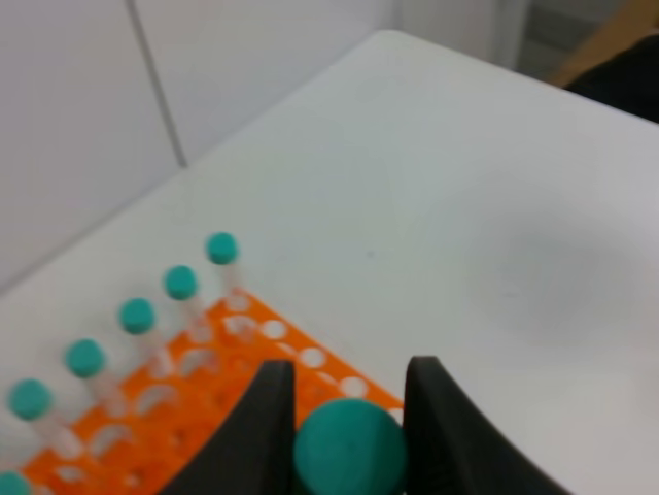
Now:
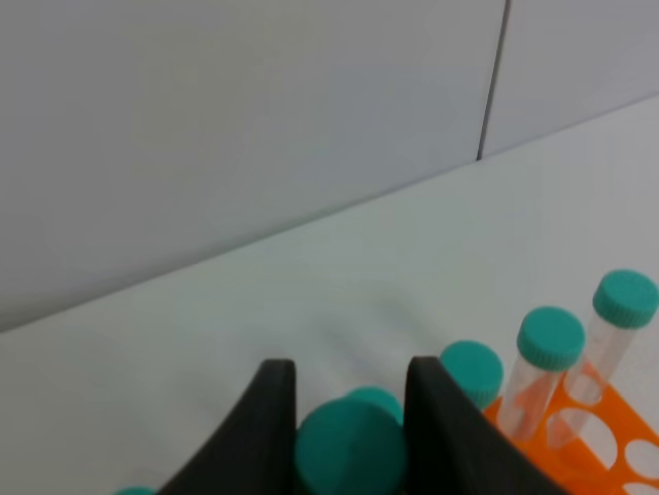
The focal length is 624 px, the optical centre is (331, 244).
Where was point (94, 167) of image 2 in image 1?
out of view
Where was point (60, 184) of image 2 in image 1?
out of view
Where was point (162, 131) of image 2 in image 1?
out of view
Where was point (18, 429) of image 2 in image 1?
out of view
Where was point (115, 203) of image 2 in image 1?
out of view
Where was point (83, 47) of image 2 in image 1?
out of view
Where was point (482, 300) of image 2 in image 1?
hidden
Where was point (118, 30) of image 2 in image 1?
out of view
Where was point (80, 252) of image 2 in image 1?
out of view
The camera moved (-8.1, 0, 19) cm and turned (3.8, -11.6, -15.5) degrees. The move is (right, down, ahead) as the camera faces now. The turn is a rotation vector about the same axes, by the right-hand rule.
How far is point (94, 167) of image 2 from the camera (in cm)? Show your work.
Same point in image 1: out of view, so can't triangulate
Depth by eye: about 37.5 cm
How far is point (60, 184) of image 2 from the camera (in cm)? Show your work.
Same point in image 1: out of view, so can't triangulate
Depth by eye: about 37.0 cm
